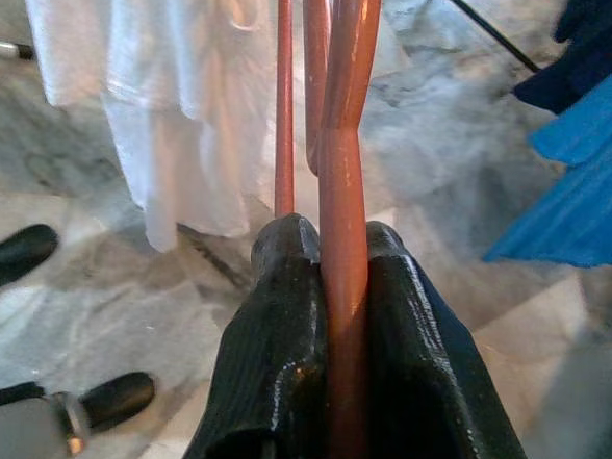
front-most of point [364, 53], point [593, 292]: point [364, 53]
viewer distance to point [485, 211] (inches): 37
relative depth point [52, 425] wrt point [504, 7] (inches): -32
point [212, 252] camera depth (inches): 31
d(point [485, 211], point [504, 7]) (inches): 25
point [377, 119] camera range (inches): 38
